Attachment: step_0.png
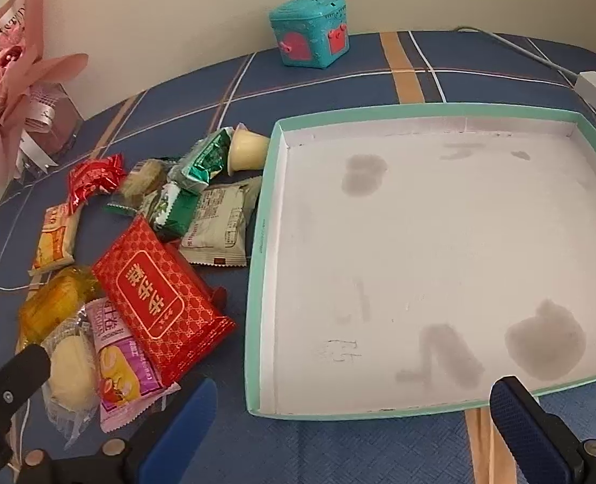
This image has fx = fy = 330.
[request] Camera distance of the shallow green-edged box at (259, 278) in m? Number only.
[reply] 0.194
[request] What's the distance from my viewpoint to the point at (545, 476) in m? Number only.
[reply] 0.048
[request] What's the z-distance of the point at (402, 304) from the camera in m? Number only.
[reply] 0.188
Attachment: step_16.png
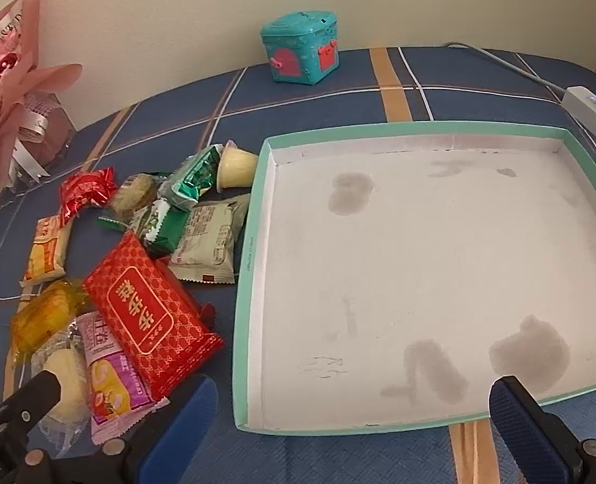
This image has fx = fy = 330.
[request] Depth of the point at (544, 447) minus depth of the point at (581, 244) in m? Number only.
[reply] -0.137
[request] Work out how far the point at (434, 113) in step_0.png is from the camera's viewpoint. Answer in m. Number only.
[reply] 0.250
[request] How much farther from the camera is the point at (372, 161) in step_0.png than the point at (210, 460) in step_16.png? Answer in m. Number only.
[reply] 0.095
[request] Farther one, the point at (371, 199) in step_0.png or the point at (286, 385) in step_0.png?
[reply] point at (371, 199) in step_0.png
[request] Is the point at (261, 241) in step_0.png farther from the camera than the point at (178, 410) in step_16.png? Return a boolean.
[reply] True
